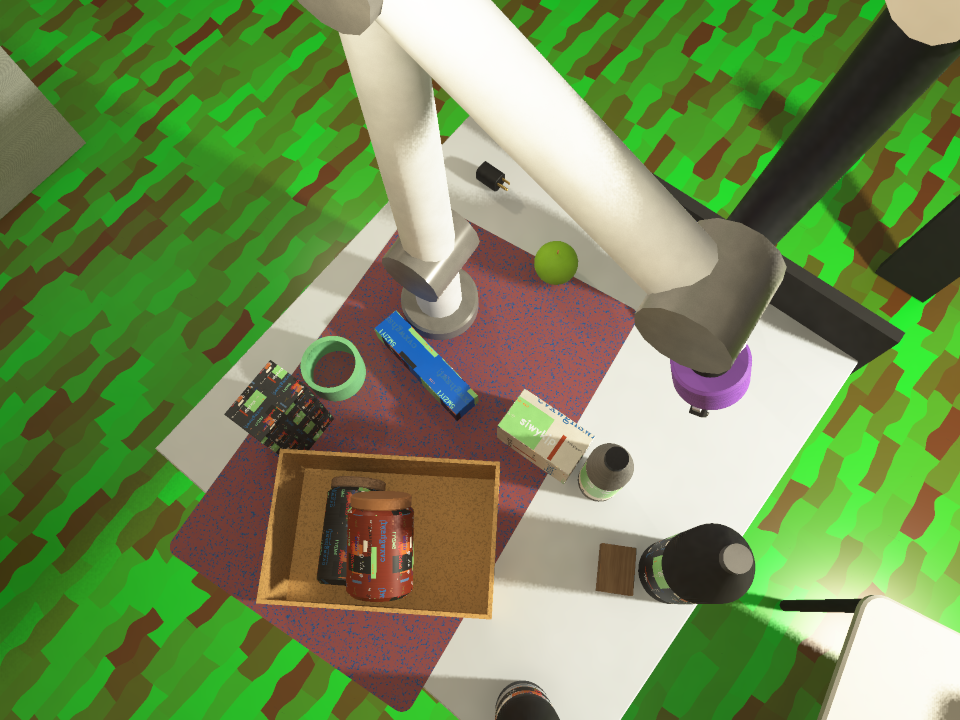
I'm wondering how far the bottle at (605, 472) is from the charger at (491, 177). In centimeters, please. 55.3
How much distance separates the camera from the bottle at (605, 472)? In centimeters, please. 92.9
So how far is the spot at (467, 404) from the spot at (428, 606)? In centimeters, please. 29.4
